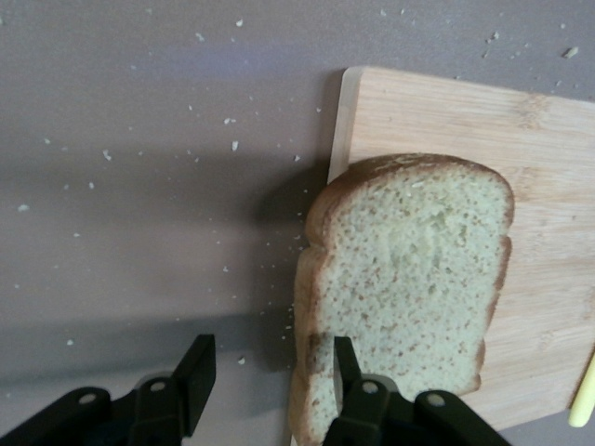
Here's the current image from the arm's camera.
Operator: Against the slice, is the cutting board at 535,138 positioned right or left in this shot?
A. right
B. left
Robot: A
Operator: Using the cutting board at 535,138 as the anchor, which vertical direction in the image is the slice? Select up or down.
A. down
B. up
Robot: A
